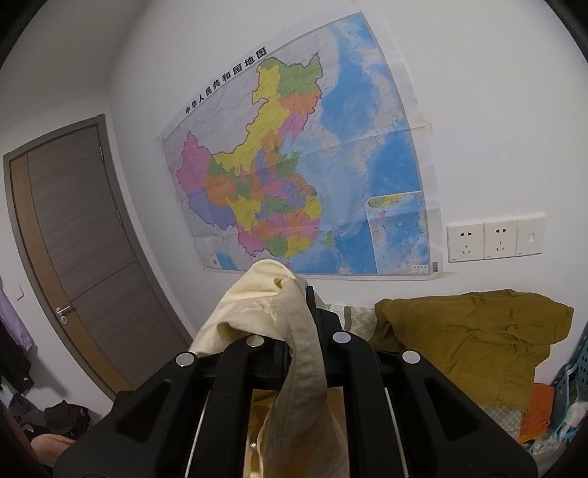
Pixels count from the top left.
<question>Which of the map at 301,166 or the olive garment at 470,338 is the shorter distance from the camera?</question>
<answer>The olive garment</answer>
